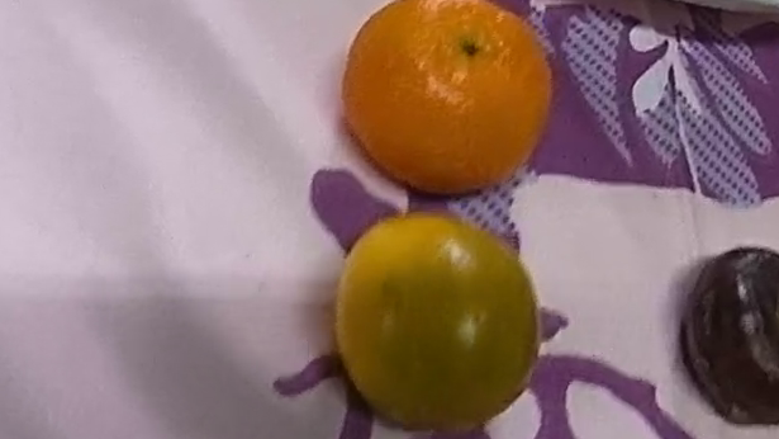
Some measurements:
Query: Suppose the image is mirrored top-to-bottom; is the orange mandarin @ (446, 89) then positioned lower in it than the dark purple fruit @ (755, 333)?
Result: yes
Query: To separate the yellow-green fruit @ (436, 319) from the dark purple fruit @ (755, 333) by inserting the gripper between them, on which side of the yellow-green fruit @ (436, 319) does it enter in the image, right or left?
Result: right
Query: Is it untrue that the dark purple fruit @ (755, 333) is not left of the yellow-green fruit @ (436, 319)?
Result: no
